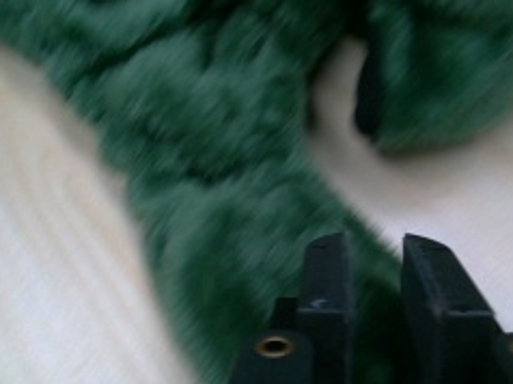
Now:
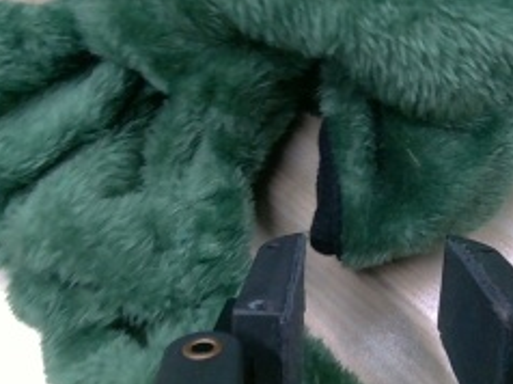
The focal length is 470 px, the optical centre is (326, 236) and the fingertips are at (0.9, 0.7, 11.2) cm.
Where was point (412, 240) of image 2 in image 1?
[432, 124]
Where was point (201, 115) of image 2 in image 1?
[269, 16]
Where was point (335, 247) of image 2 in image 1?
[371, 126]
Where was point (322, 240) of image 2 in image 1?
[360, 125]
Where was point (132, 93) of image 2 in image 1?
out of view
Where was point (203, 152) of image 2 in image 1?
[269, 46]
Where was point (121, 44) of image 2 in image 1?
out of view
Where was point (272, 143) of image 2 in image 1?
[324, 47]
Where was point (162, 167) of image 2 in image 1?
[233, 57]
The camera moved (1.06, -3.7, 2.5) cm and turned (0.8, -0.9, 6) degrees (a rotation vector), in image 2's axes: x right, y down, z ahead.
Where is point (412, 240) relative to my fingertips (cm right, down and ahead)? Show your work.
Match in image 1: (432, 124)
Lens distortion: small
Without the rotation = (432, 124) rotated by (-0.8, 0.9, -6) degrees = (427, 120)
Disparity in y = 120 - 240 = -120 px
Pixels from centre = 120 - 236 = -116 px
Depth = (focal length × move down - pixels from centre × move ahead) / disparity = (470 × (-3.7) - (-116) × 2.5) / (-120) = (-1739 - (-290)) / (-120) = -1449 / (-120) = 12.1 cm
Right of the camera = (x - centre x) × depth / focal length = (412 - 326) × 12.1 / 470 = 2.2 cm
Down from the camera = (y - centre y) × depth / focal length = (240 - 236) × 12.1 / 470 = 0.1 cm
Offset = (right, down, depth) - fingertips = (2.2, 0.1, 12.1) - (0.9, 0.7, 11.2) = (1.3, -0.6, 0.9) cm
Between the fingers? maybe
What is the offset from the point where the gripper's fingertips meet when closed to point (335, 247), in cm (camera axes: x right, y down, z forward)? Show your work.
Match in image 1: (371, 126)
Lens distortion: small
Without the rotation = (371, 126) rotated by (-0.8, 0.9, -6) degrees = (367, 128)
Disparity in y = 128 - 247 = -119 px
Pixels from centre = 128 - 236 = -108 px
Depth = (focal length × move down - pixels from centre × move ahead) / disparity = (470 × (-3.7) - (-108) × 2.5) / (-119) = (-1739 - (-270)) / (-119) = -1469 / (-119) = 12.3 cm
Right of the camera = (x - centre x) × depth / focal length = (335 - 326) × 12.3 / 470 = 0.2 cm
Down from the camera = (y - centre y) × depth / focal length = (247 - 236) × 12.3 / 470 = 0.3 cm
Offset = (right, down, depth) - fingertips = (0.2, 0.3, 12.3) - (0.9, 0.7, 11.2) = (-0.7, -0.4, 1.1) cm
Between the fingers? maybe
